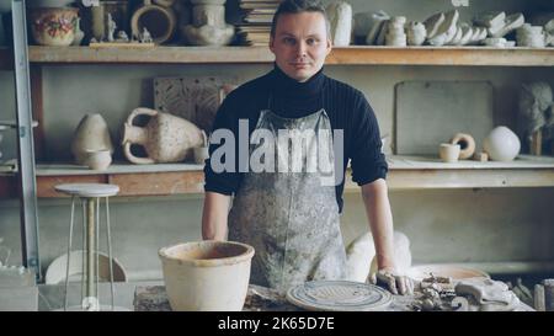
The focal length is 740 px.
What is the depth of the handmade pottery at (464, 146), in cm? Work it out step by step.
Opposite edges: (463, 132), (463, 159)
Physical size ≈ 15.0 cm
Apparent size = 159 - 132 = 27 px
Distance from the camera = focal length * physical size / apparent size = 740 * 15.0 / 27 = 411.1 cm
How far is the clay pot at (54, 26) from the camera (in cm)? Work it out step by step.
Opposite edges: (31, 26), (77, 26)
Physical size ≈ 22.5 cm
Apparent size = 77 - 31 = 46 px
Distance from the camera = focal length * physical size / apparent size = 740 * 22.5 / 46 = 362.0 cm
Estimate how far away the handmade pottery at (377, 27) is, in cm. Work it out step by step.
Opposite edges: (381, 11), (373, 45)
Physical size ≈ 18.6 cm
Apparent size = sqrt((381 - 373)^2 + (45 - 11)^2) = 35 px
Distance from the camera = focal length * physical size / apparent size = 740 * 18.6 / 35 = 393.3 cm
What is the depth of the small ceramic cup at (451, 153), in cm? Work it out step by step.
Opposite edges: (438, 151), (460, 151)
Physical size ≈ 11.8 cm
Apparent size = 460 - 438 = 22 px
Distance from the camera = focal length * physical size / apparent size = 740 * 11.8 / 22 = 396.9 cm
